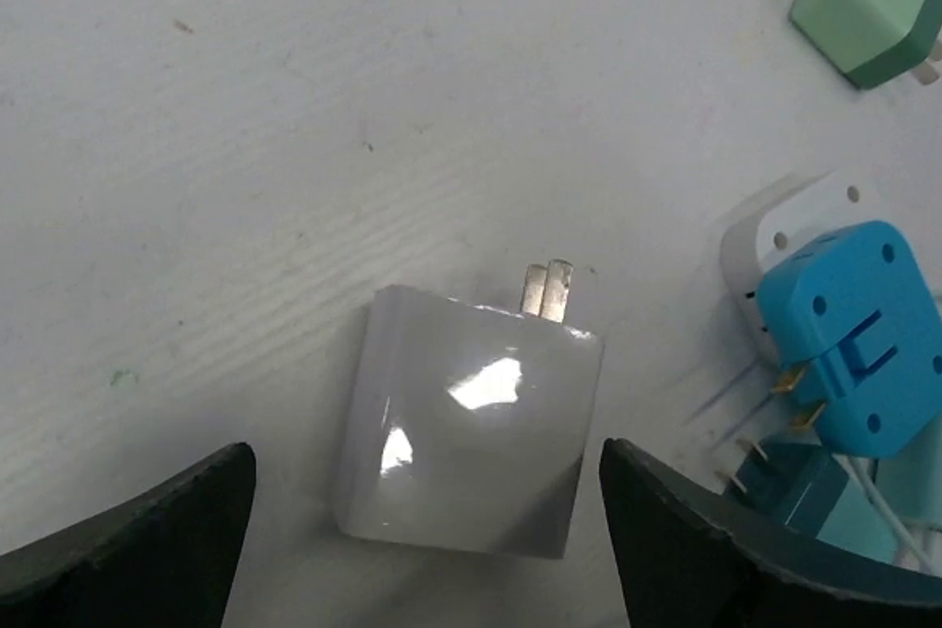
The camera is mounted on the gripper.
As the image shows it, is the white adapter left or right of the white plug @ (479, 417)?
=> right
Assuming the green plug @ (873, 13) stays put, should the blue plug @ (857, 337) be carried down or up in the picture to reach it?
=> up
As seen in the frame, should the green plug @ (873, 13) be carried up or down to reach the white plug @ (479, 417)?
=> down
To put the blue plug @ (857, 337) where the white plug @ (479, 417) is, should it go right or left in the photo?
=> left
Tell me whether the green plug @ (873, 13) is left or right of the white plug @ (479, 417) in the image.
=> right
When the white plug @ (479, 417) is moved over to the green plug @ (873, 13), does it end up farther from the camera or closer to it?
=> farther
